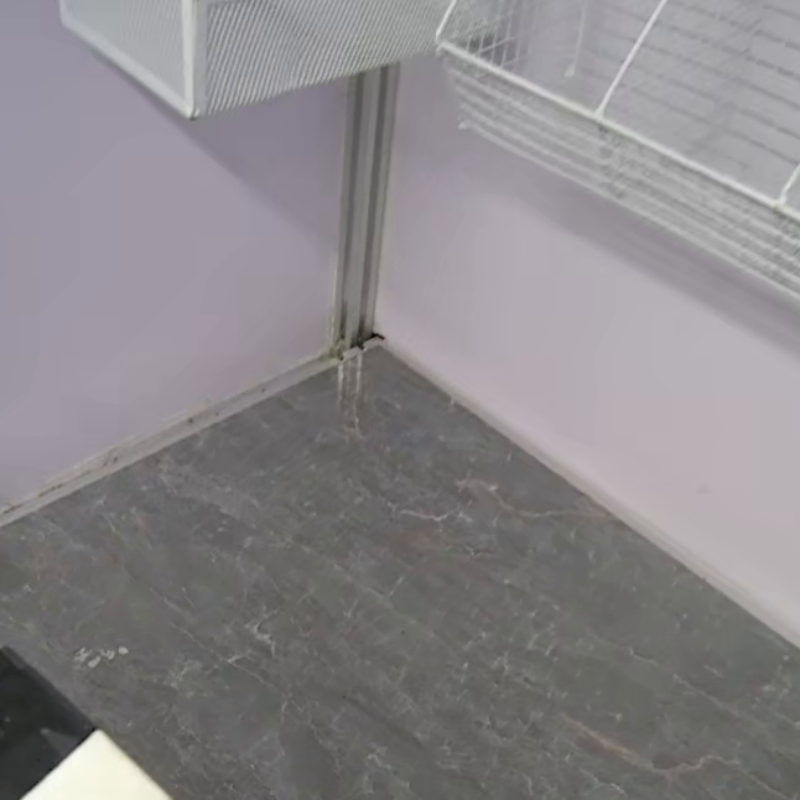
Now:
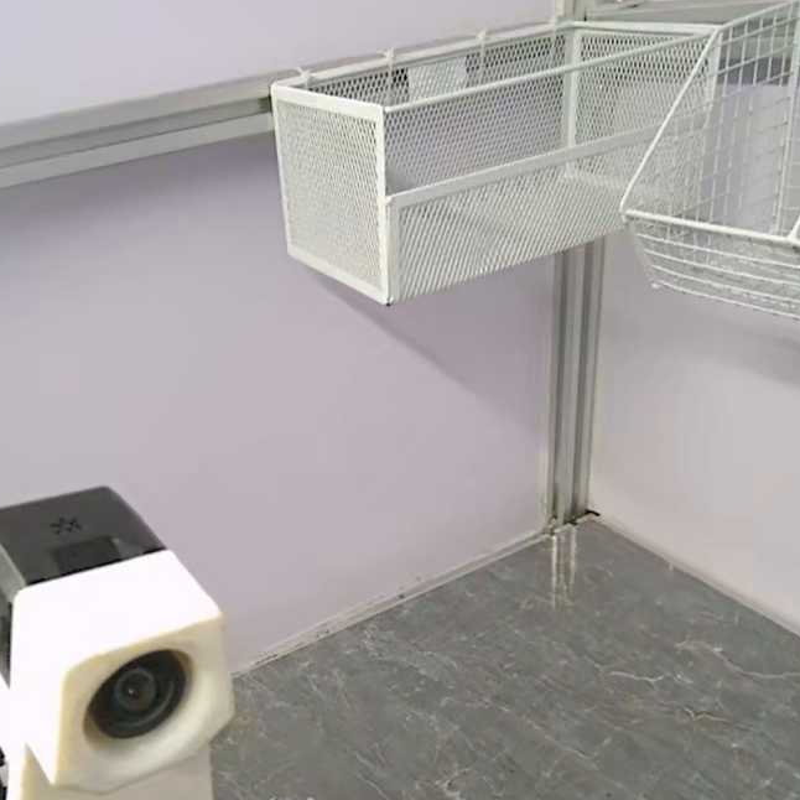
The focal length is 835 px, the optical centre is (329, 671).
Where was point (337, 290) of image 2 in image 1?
[129, 82]
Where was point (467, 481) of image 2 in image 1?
[258, 298]
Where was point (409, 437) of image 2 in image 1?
[199, 249]
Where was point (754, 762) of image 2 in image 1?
[522, 596]
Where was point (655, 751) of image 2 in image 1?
[441, 587]
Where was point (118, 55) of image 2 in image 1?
out of view
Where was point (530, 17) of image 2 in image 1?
out of view
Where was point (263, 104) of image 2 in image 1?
out of view
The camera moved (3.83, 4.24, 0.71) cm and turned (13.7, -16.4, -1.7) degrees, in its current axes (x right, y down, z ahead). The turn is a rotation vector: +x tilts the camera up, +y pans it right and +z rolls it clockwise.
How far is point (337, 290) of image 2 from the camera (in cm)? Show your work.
Same point in image 1: (129, 82)
Lens distortion: small, but non-square pixels can throw off triangulation
Depth by eye ≈ 67.6 cm
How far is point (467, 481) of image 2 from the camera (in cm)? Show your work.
Same point in image 1: (258, 298)
Lens distortion: small, but non-square pixels can throw off triangulation
Depth by eye ≈ 82.2 cm
